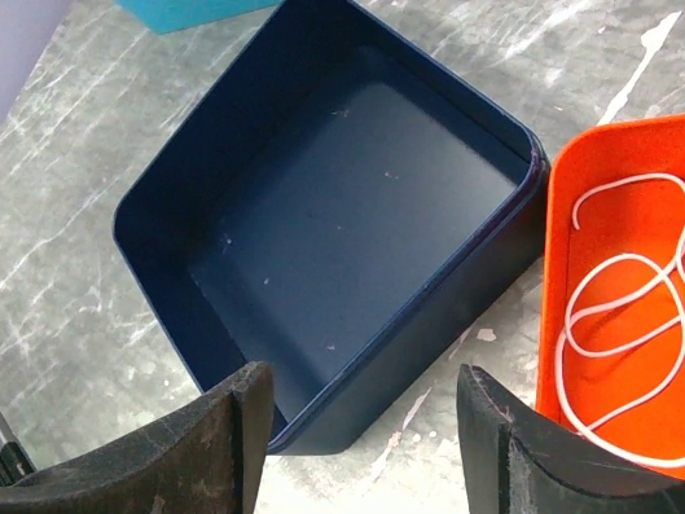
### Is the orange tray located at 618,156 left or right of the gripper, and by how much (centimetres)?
right 9.9

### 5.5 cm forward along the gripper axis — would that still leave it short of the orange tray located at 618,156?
yes

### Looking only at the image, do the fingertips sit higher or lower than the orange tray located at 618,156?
lower

